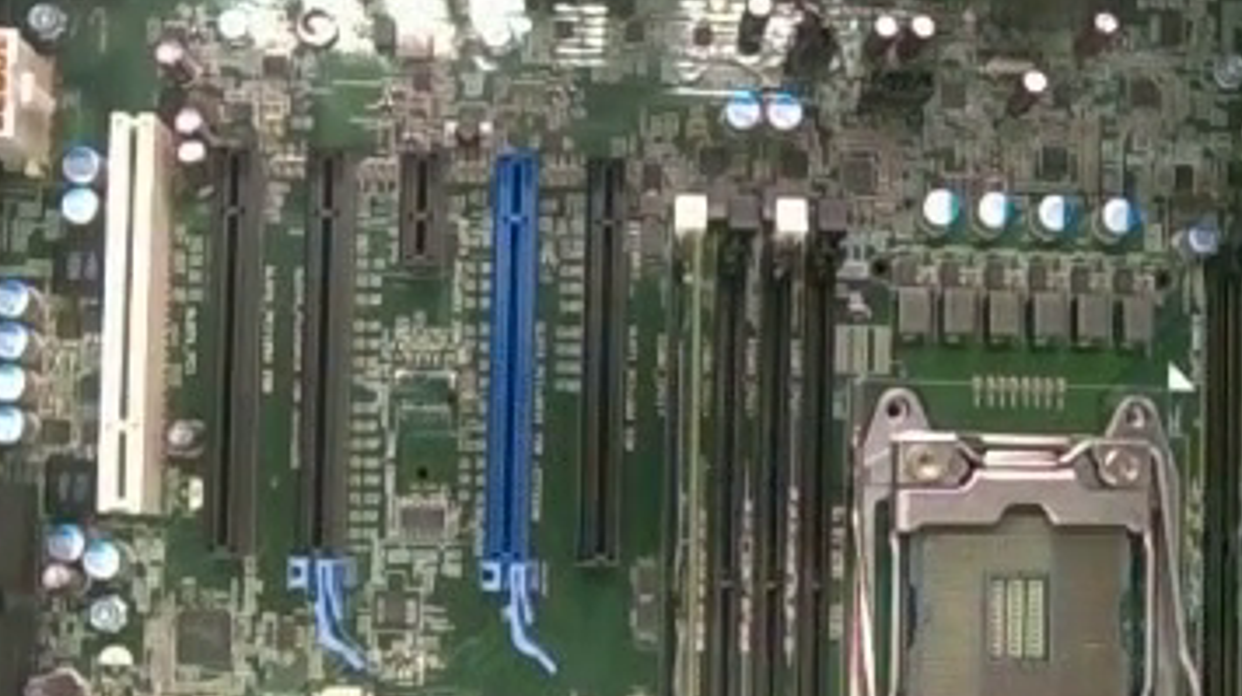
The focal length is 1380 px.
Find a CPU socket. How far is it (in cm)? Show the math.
Position in the image: (1023, 669)
Endpoints: (851, 617), (1180, 617)
Apparent size = 1180 - 851 = 329 px
Real size: about 7.8 cm
Distance = focal length * real size / apparent size = 1380 * 7.8 / 329 = 32.7 cm
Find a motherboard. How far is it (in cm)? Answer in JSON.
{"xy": [666, 459], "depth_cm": 31.7}
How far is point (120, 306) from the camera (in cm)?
29.7
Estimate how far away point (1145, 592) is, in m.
0.317
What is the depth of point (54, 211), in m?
0.309
